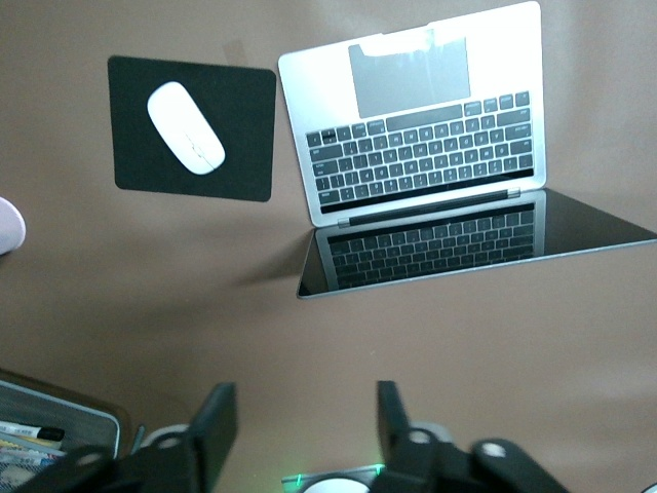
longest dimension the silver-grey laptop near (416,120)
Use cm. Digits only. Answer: 30.3
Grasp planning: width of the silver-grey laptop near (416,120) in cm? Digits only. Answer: 21.4
